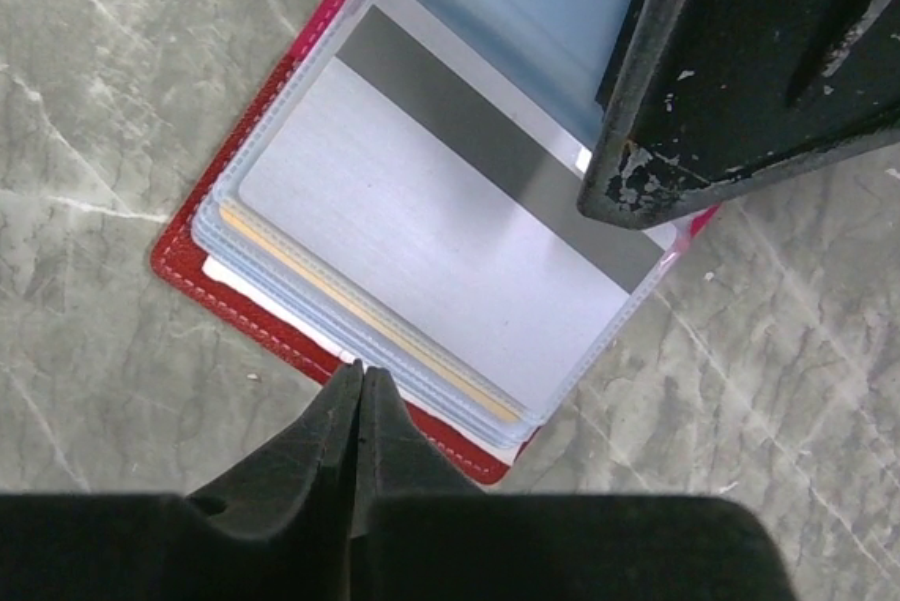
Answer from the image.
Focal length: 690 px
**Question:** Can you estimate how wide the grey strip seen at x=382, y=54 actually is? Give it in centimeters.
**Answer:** 1.2 cm or so.

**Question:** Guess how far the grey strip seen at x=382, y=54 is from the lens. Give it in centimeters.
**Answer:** I'd estimate 13.9 cm.

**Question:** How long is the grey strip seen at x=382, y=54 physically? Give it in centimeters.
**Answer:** close to 8.5 cm

